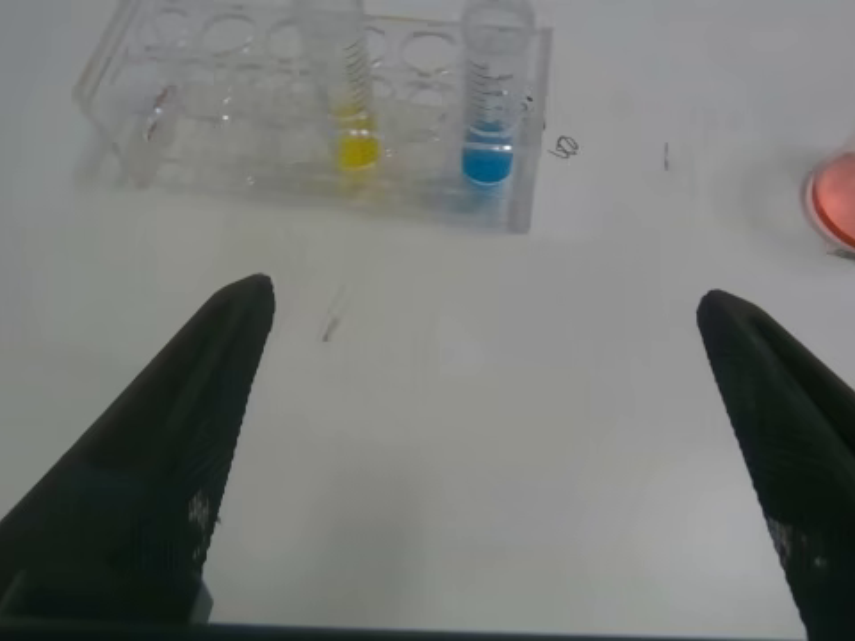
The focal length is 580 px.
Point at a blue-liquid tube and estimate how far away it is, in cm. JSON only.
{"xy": [496, 81], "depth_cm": 25.2}
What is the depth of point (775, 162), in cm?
35.7
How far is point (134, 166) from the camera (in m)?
0.36
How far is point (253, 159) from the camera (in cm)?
35.7
